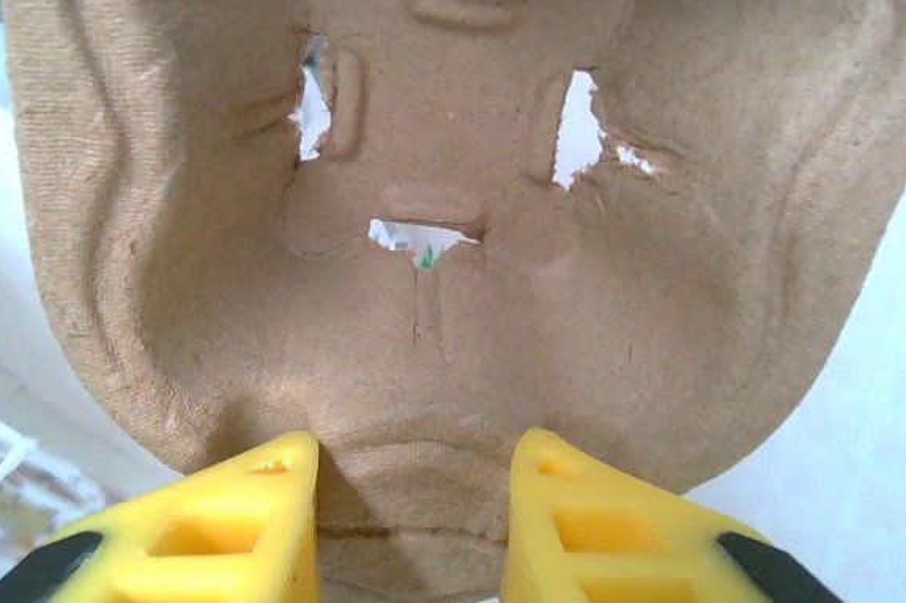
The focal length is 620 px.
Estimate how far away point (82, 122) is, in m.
0.069
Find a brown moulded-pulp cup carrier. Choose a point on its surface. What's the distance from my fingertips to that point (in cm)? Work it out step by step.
Where the fingertips would meet: pixel (410, 466), depth ≈ 9.3 cm
Brown moulded-pulp cup carrier: pixel (424, 161), depth ≈ 11.0 cm
Ahead = object depth − fingertip depth = 11.0 − 9.3 = 1.7 cm
Right of the fingertips ≈ 0.3 cm
Down from the fingertips ≈ -4.8 cm
Straight-line distance = √(ahead² + right² + down²) = √(1.7² + 0.3² + (-4.8)²) = 5.1 cm
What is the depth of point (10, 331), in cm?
43.1
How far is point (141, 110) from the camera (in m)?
0.072
